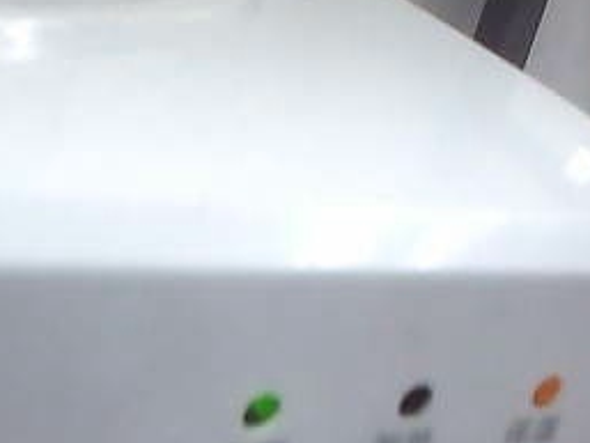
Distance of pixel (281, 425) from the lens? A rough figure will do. Around 0.13 m.
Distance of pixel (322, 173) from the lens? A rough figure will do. Around 0.14 m.
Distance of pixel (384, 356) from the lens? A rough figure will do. Around 0.14 m.
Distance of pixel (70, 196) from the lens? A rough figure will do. Around 0.12 m.
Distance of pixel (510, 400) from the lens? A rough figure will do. Around 0.15 m.
